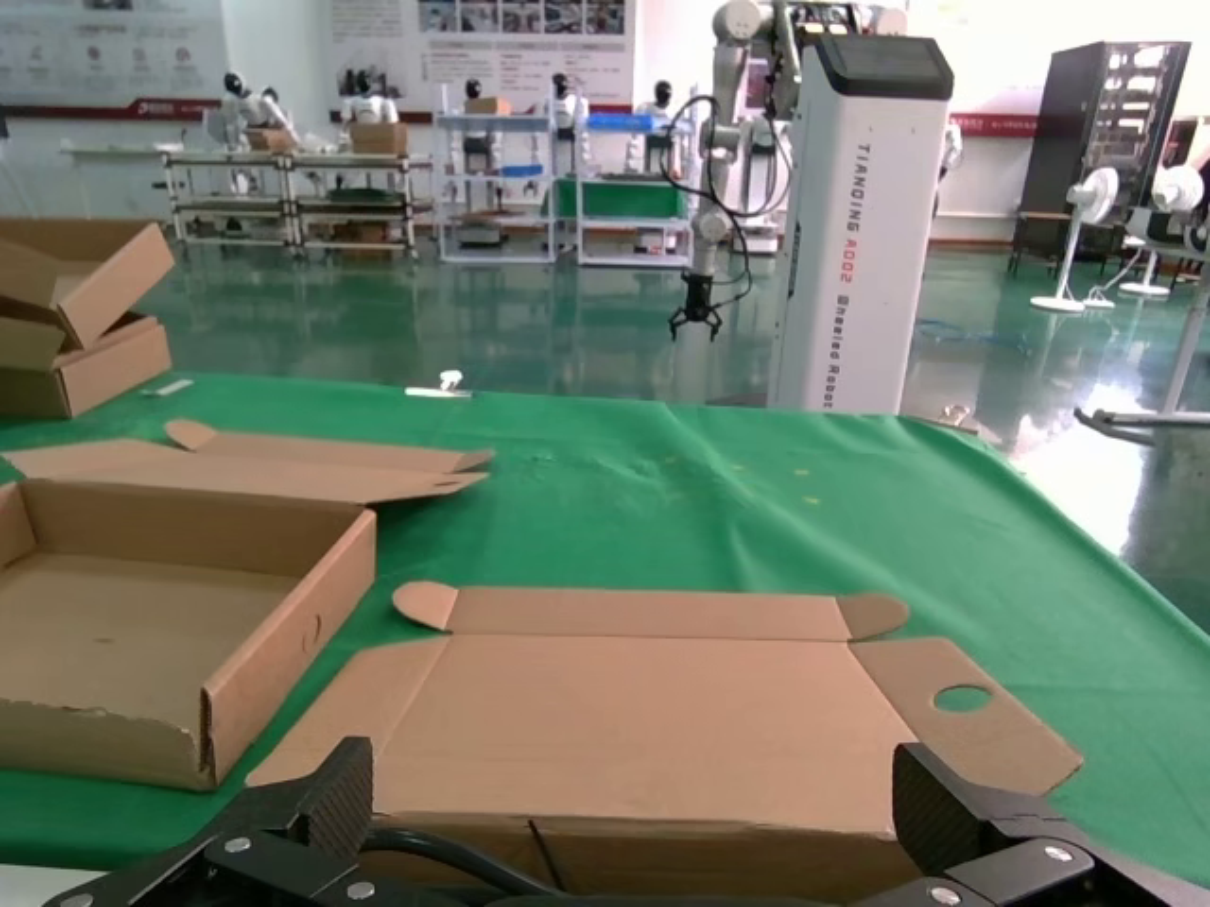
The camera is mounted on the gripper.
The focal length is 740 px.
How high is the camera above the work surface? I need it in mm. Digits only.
251
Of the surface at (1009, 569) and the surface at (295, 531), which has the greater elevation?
surface at (295, 531)
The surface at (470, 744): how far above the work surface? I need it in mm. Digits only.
20
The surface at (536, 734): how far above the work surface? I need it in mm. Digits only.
19
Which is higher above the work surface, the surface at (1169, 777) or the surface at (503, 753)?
surface at (503, 753)
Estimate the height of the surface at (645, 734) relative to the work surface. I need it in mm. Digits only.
20
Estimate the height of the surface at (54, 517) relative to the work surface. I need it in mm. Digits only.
27
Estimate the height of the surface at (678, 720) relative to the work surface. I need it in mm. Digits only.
16
